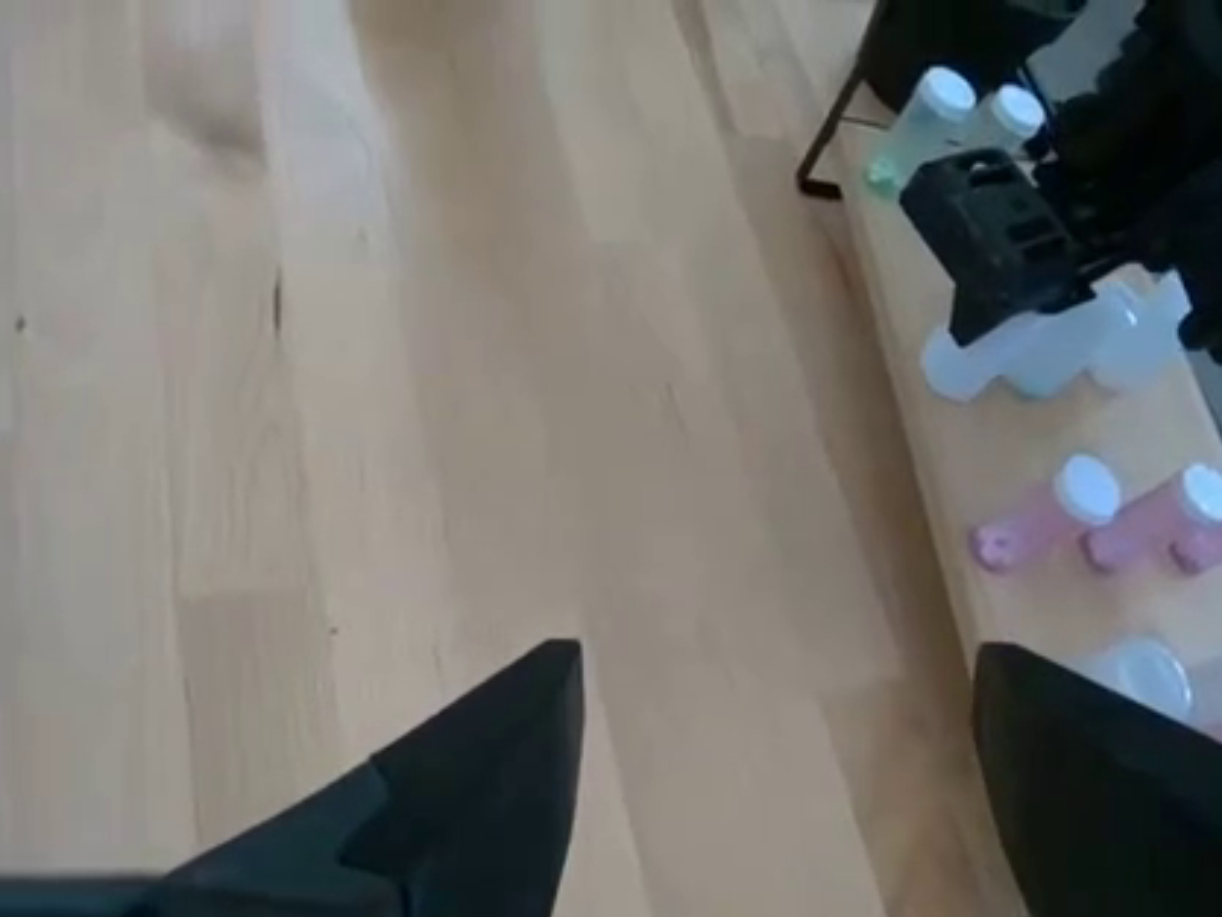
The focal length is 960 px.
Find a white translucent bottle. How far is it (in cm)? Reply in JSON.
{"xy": [921, 136], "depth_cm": 45.9}
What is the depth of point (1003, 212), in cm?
30.7
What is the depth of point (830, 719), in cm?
40.1
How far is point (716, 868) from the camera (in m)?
0.356
